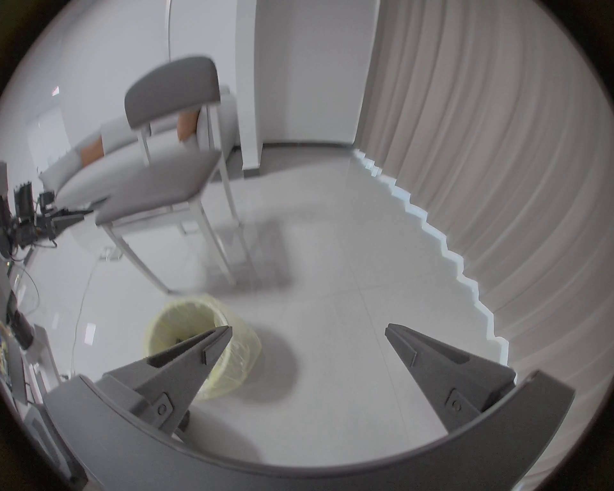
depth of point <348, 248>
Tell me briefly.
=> 82.3 cm from the camera.
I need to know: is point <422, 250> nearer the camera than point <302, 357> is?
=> No
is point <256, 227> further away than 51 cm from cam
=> Yes
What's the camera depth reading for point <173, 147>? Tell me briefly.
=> I'd say 85.8 cm.
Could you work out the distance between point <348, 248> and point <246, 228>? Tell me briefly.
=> approx 55.2 cm
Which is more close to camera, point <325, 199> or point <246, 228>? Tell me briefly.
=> Point <246, 228> is the nearer one.
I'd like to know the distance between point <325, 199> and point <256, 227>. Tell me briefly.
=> Close to 49.6 cm.
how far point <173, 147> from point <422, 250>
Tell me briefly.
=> 175.3 cm or so.
